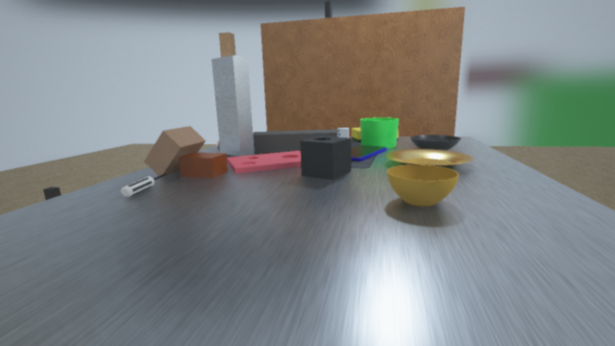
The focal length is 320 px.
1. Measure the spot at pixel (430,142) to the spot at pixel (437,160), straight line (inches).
3.4
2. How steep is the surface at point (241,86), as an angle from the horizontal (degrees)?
90
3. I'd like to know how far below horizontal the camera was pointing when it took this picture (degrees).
14
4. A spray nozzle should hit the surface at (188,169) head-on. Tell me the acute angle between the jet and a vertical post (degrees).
90
